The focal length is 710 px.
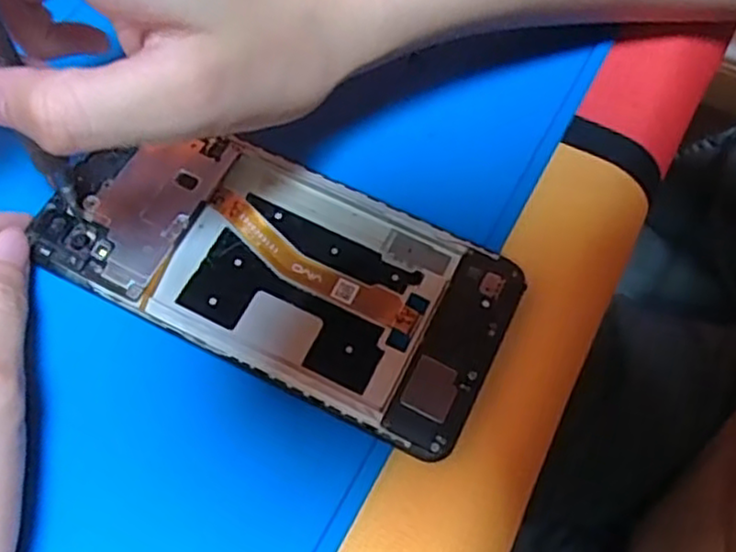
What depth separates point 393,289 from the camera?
0.232 meters

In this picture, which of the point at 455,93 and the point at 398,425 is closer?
the point at 398,425

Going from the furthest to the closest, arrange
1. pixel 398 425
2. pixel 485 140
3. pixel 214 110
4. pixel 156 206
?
1. pixel 485 140
2. pixel 156 206
3. pixel 398 425
4. pixel 214 110

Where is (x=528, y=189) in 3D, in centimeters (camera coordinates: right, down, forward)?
(5.7, -3.1, 25.5)

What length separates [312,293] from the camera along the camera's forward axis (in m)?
0.229

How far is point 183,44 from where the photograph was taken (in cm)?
16.5

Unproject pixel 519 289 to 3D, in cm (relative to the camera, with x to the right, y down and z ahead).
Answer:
(4.9, 0.4, 22.9)

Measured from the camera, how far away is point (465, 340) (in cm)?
22.0

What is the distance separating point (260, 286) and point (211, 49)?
84 mm

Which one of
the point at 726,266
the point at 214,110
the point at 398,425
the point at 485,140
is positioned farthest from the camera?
the point at 726,266

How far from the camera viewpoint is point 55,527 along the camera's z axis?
203 mm

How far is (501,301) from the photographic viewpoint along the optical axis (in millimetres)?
227

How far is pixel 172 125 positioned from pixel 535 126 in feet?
0.483

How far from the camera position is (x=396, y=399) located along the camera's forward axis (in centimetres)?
21.2

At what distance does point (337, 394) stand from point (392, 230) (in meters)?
0.060

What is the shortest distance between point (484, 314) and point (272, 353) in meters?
0.068

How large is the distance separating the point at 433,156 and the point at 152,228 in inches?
3.99

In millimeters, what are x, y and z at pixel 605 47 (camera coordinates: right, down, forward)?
(94, -90, 281)

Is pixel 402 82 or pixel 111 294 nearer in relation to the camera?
pixel 111 294

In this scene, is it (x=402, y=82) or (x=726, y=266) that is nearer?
(x=402, y=82)

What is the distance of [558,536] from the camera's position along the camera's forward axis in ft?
1.352

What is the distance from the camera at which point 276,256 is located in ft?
0.768

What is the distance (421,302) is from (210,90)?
98mm
